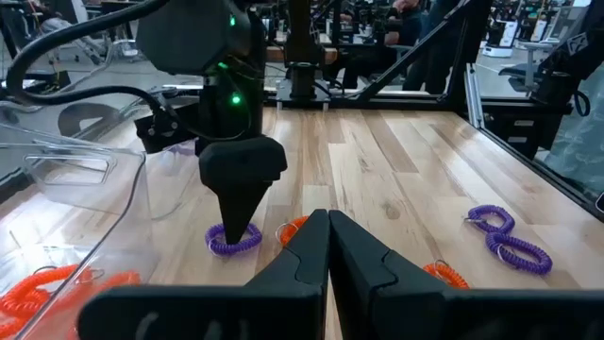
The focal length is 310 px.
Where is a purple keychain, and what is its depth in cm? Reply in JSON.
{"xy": [497, 239], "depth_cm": 31.9}
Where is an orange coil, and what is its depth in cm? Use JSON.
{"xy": [444, 269], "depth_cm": 27.3}
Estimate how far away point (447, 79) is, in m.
0.711
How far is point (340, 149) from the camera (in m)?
0.516
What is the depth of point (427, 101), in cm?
70.9
